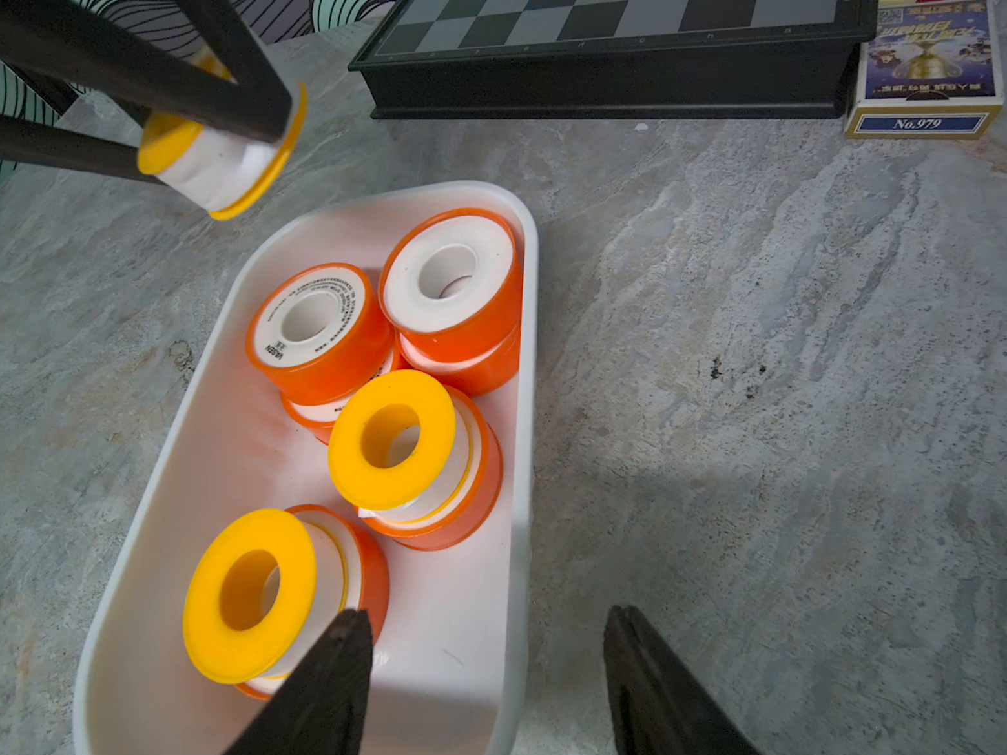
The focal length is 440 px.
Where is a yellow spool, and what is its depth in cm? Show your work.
Pixel: (216, 161)
Opposite edges: (149, 174), (296, 142)
Span in pixels = √((296 - 149)² + (174 - 142)²) = 150 px
Real span ≈ 5.2 cm
Distance = focal length · real span / span in pixels = 440 · 5.2 / 150 = 15.3 cm
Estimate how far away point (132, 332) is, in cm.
34.4
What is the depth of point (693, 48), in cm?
26.1
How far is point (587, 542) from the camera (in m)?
0.188
